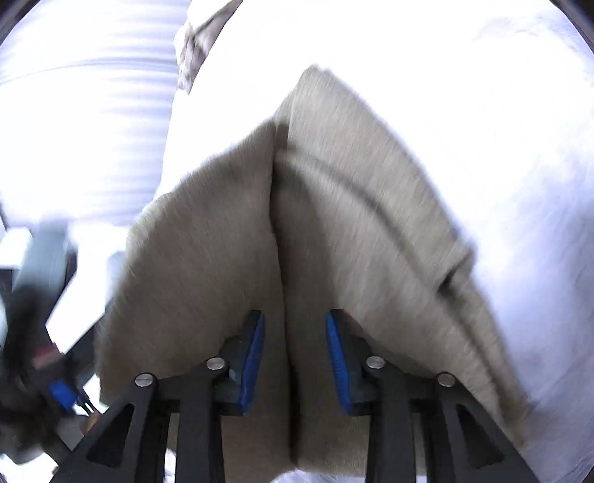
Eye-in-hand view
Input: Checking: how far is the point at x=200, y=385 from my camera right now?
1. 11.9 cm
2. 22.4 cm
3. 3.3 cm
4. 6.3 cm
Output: 4
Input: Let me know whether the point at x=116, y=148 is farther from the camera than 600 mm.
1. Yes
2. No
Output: 1
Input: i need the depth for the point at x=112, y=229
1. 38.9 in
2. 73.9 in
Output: 2
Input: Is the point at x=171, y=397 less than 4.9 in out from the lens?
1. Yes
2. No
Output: 1
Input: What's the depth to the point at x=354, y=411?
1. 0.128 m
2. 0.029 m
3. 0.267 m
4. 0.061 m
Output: 4
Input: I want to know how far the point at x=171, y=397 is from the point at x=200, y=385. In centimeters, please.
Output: 1.2 cm
